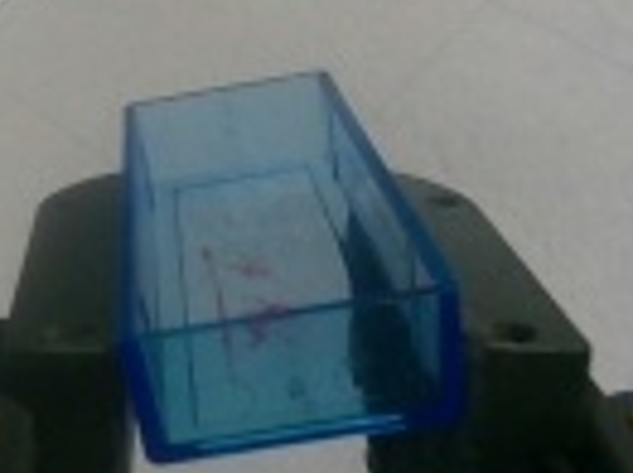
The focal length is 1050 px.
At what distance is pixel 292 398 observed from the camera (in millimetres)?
77

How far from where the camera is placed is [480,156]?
0.23 meters

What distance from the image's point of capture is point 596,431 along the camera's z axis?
0.07 metres

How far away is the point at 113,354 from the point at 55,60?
180 mm

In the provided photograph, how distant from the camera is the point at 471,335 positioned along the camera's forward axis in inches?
3.01

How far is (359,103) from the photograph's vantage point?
23.8 cm

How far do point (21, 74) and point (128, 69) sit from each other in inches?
1.00

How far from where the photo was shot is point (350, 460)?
0.631ft

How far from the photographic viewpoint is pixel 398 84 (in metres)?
0.24

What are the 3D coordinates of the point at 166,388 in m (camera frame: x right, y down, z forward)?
(-0.011, 0.011, 0.076)

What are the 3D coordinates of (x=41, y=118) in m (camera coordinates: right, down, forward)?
(-0.063, -0.027, 0.233)

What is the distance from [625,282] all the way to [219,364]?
15.3 cm

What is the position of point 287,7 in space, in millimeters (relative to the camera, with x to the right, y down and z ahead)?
(-8, -55, 253)

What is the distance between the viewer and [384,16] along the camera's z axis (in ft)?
0.82

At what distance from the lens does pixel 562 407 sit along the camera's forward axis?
78mm
